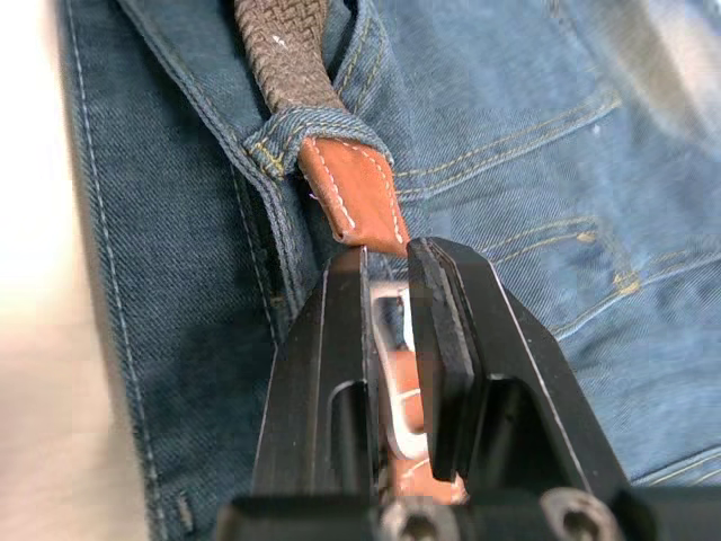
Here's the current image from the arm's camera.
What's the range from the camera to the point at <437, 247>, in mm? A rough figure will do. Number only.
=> 93
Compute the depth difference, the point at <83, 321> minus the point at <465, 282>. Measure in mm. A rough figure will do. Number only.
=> 35
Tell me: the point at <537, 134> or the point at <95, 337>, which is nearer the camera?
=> point at <95, 337>
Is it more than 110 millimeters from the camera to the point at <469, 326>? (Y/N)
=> N
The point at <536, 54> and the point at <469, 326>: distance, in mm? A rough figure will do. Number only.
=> 200
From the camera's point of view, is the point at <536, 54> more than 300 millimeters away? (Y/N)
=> N
